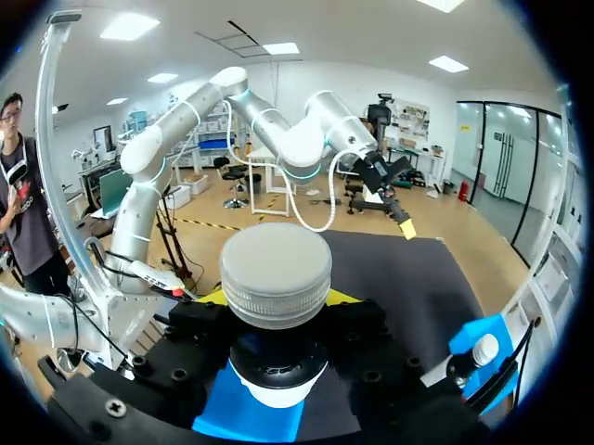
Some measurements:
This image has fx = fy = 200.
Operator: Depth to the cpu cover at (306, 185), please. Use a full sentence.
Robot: I can't find the cpu cover in this picture.
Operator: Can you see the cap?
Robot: yes
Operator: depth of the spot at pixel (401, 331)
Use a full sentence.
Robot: The z-distance from the camera to the spot at pixel (401, 331) is 0.324 m.
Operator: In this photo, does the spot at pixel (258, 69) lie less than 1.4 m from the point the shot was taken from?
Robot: no
